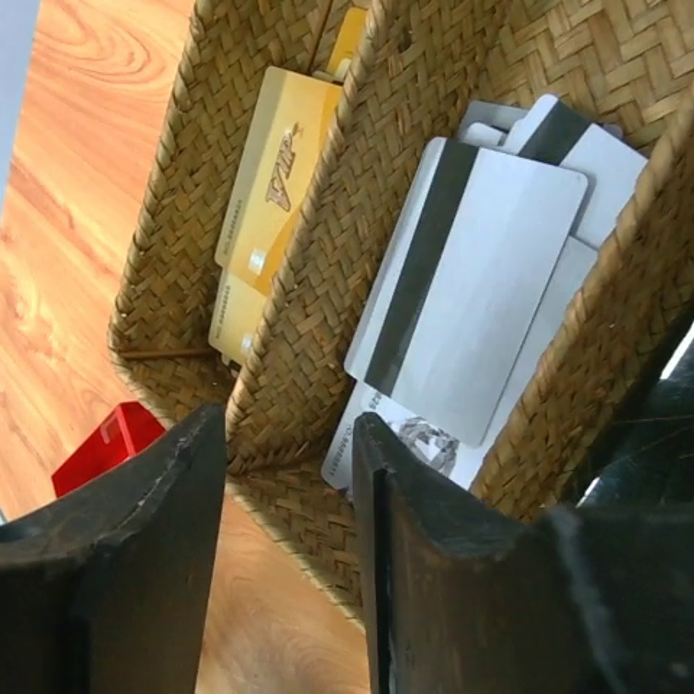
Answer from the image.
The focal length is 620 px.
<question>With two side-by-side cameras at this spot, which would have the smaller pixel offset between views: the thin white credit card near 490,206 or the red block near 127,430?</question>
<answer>the red block</answer>
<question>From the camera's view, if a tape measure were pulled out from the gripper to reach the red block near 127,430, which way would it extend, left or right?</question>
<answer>left</answer>
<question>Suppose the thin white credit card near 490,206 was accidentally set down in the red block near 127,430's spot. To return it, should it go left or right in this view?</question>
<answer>right</answer>
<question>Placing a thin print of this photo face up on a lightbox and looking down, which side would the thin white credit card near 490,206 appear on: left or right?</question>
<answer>right</answer>
